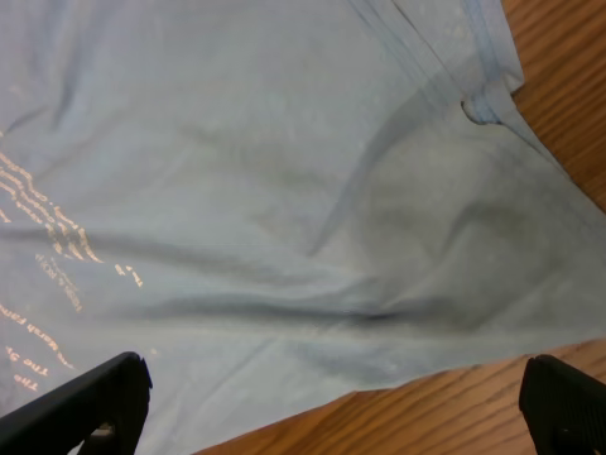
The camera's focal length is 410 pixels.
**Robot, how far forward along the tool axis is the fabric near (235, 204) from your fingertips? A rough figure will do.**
16 centimetres

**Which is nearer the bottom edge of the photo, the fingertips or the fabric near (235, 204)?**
the fingertips

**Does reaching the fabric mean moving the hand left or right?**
left

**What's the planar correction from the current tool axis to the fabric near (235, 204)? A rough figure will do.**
left: 6 centimetres and down: 2 centimetres

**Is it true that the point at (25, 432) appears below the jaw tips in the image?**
yes

